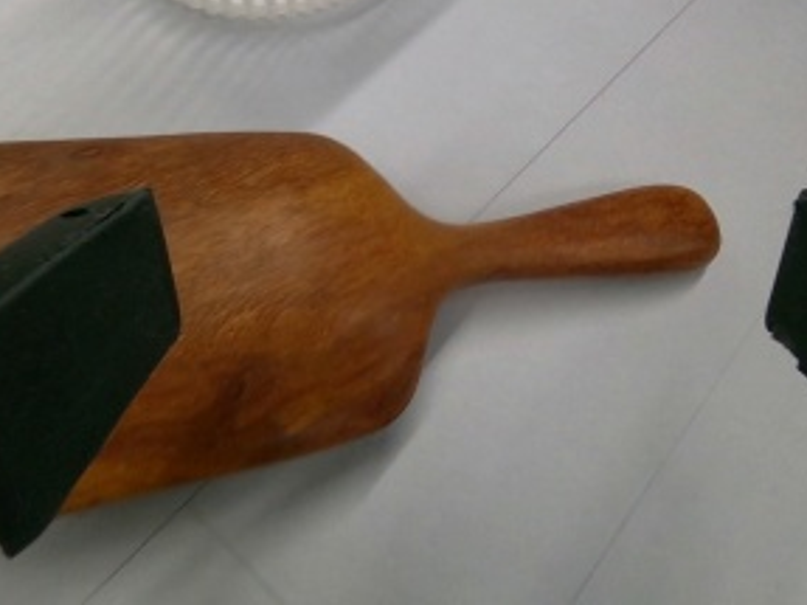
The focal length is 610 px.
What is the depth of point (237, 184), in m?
0.144
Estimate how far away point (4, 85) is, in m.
0.190
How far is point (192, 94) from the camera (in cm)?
20.0
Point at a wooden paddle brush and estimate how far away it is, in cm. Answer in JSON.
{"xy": [319, 271], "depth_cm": 14.1}
